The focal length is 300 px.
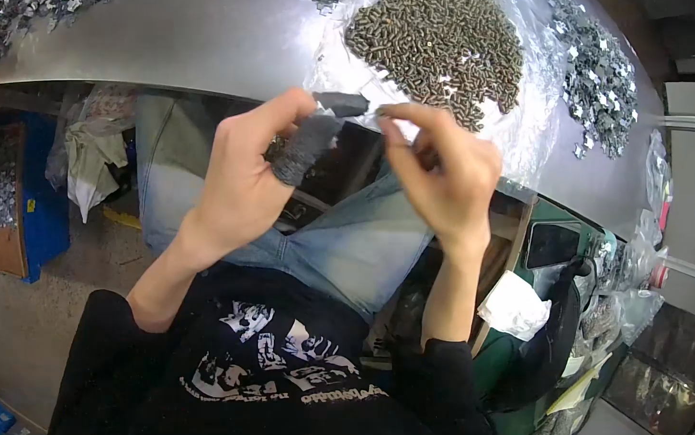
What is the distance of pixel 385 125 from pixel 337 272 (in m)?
0.335

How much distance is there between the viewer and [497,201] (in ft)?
1.760

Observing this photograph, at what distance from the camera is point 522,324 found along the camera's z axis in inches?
15.71

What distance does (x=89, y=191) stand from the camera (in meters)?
0.456

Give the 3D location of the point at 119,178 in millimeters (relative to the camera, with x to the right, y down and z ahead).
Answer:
(-568, -103, 571)

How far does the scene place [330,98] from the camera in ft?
0.671

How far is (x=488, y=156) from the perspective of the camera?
0.627ft

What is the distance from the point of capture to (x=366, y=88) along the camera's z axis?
0.288 m

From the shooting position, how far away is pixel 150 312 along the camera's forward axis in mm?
254

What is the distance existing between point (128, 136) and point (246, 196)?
59.2 centimetres

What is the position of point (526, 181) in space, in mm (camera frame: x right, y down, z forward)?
(255, -52, 360)

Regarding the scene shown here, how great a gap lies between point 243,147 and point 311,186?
2.984ft

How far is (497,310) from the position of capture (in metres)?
0.399

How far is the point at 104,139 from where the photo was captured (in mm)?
488

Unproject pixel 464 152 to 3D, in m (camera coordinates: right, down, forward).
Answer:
(0.078, -0.043, 0.182)
